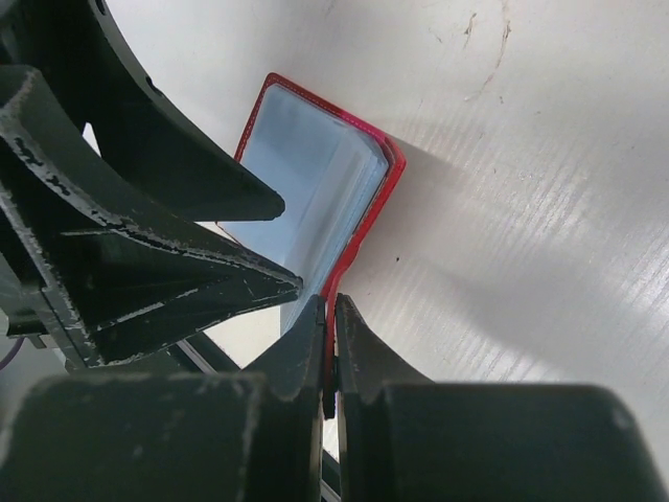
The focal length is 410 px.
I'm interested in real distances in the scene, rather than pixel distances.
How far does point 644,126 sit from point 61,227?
19.3 centimetres

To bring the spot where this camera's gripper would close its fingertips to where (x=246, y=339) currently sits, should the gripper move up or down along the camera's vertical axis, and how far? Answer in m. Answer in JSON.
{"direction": "down", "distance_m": 0.038}

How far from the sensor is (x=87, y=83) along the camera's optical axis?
0.147 m

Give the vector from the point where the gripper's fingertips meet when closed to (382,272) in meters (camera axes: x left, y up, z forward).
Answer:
(-0.025, 0.009, 0.060)

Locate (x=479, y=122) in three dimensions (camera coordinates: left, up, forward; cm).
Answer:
(-6.3, 5.8, 17.7)

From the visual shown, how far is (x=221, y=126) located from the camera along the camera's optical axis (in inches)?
10.53

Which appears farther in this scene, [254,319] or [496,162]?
[254,319]

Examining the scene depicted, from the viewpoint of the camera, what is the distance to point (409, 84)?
0.193m

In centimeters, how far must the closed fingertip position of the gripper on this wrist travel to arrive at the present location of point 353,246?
3.0

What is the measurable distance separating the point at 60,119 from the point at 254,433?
0.319 ft

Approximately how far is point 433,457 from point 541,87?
173 millimetres

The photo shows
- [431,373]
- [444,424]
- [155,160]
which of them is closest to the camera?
[444,424]

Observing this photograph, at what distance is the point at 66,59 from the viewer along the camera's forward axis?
0.460 ft

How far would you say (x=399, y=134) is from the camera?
0.198 m

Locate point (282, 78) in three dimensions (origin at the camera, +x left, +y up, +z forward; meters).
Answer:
(0.030, 0.102, 0.234)

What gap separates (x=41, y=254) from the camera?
10.4 cm

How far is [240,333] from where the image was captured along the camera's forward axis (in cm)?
27.4

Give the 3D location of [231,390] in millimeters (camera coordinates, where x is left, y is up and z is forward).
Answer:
(8, -11, 33)

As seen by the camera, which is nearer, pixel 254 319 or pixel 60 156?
pixel 60 156

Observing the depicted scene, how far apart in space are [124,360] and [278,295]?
6.1 cm

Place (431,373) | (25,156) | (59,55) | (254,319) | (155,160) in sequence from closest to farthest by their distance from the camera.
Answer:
(25,156) → (59,55) → (155,160) → (431,373) → (254,319)

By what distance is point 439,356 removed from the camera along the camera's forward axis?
19.5 centimetres

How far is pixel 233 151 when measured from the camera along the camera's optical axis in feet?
0.860

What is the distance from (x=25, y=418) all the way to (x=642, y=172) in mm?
183

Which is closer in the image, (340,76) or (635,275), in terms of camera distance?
(635,275)

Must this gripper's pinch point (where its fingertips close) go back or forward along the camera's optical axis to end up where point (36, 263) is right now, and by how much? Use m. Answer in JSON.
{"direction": "back", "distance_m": 0.043}

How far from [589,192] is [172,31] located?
284mm
